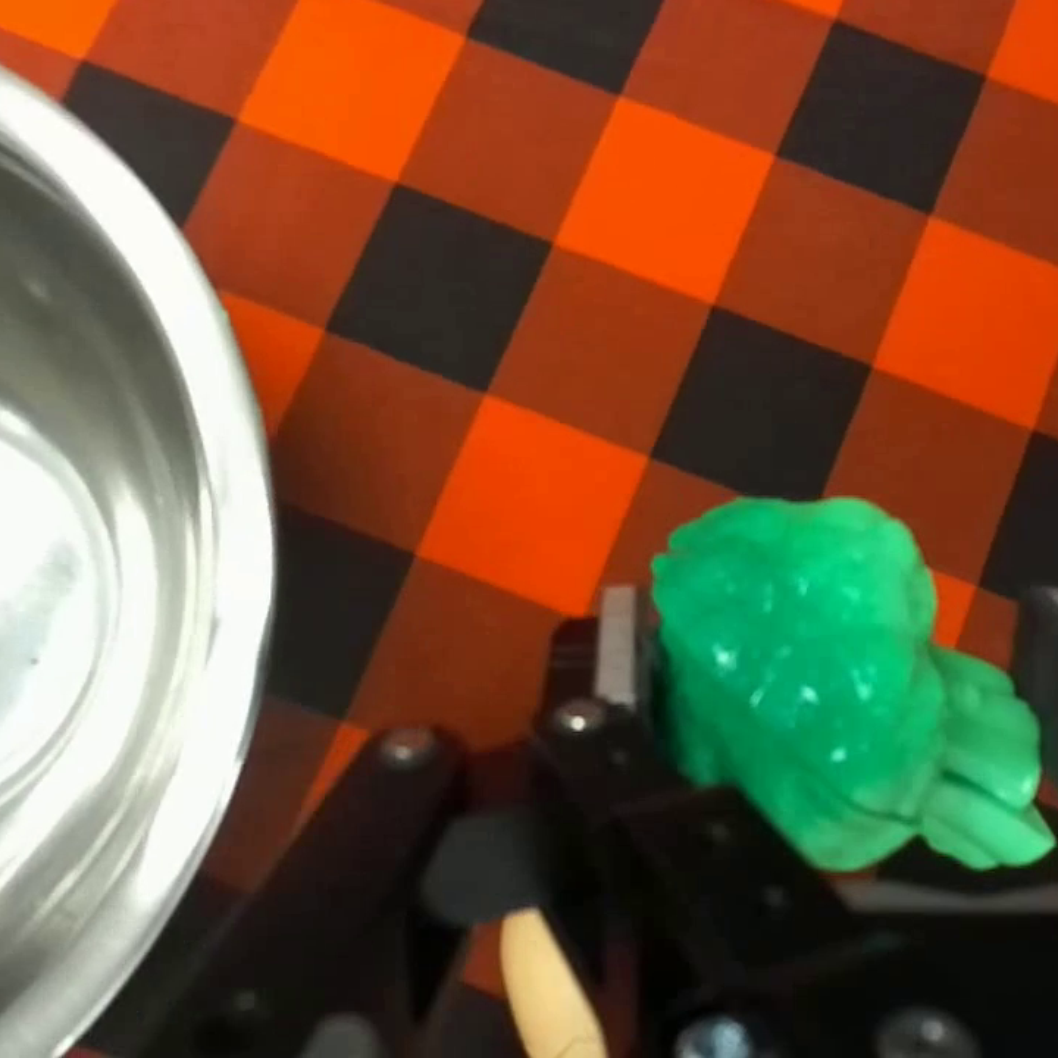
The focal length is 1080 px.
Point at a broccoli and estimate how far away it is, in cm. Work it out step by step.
Pixel: (800, 661)
Opposite edges: (831, 498), (864, 868)
Size in pixels = √((864 - 831)² + (868 - 498)²) = 371 px
Physical size ≈ 5.0 cm
Distance from the camera = focal length · physical size / size in pixels = 1080 · 5.0 / 371 = 14.6 cm
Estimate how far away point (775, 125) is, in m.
0.266
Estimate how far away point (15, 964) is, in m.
0.176
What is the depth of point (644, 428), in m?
0.253
